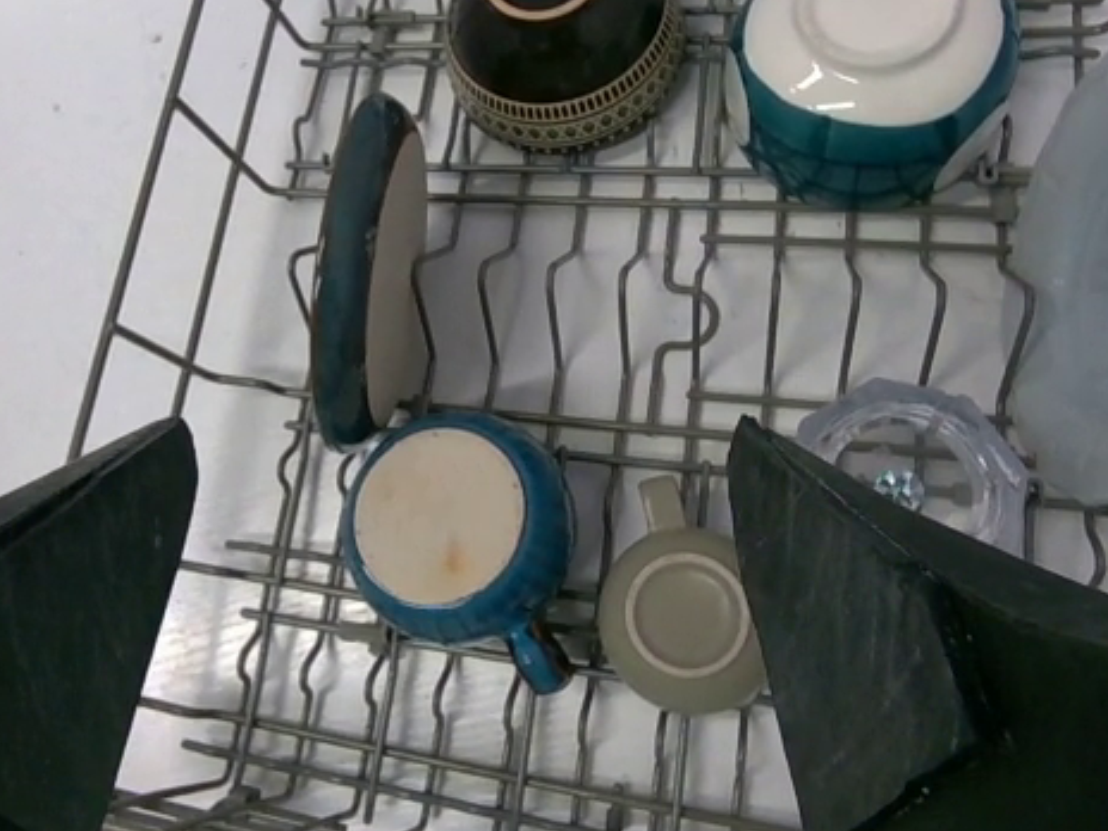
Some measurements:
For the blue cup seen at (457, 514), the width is 81 mm.
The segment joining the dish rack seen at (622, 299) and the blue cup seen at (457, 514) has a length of 133 mm.
